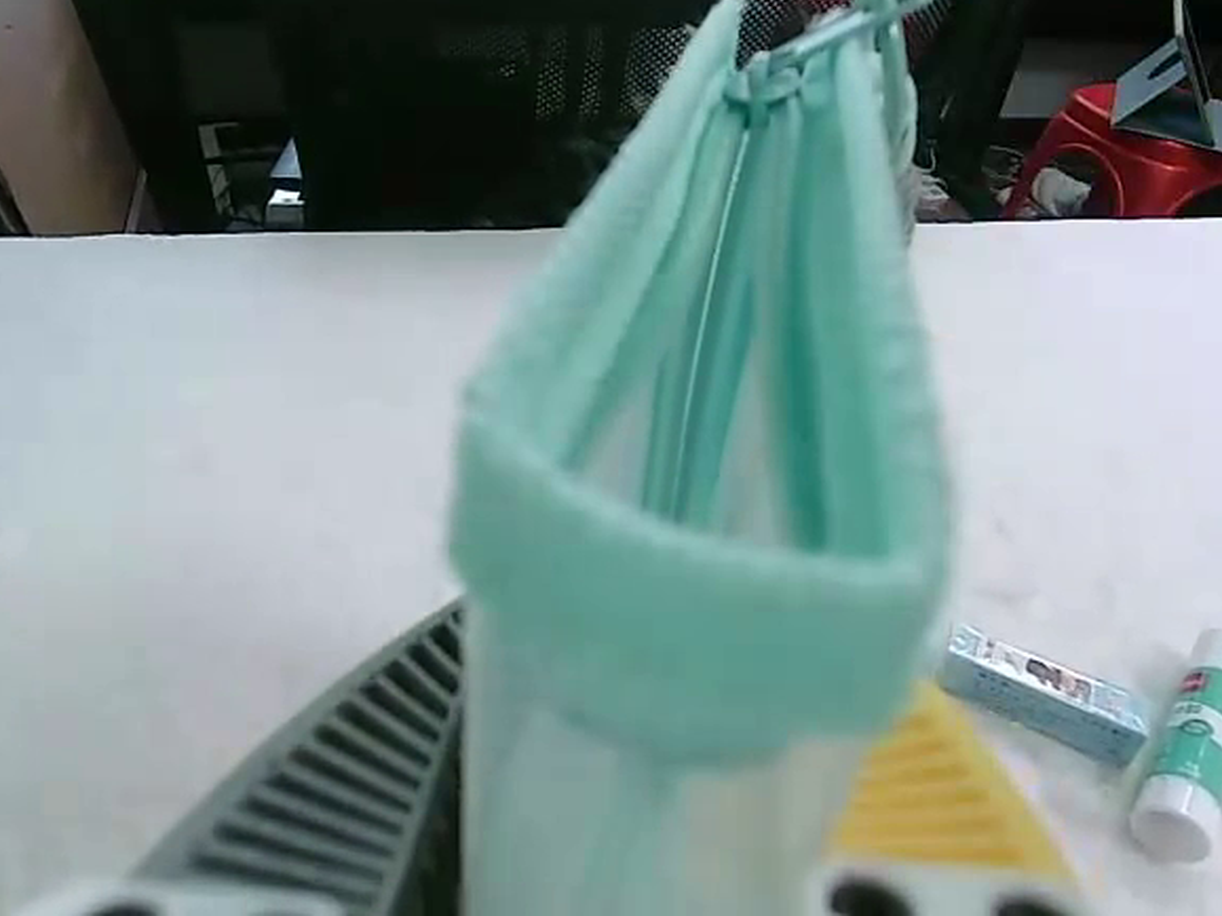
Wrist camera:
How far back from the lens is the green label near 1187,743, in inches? 10.4 in
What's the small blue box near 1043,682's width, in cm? 2.0 cm
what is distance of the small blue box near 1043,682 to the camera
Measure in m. 0.278 m
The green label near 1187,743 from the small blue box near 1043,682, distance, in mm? 38 mm
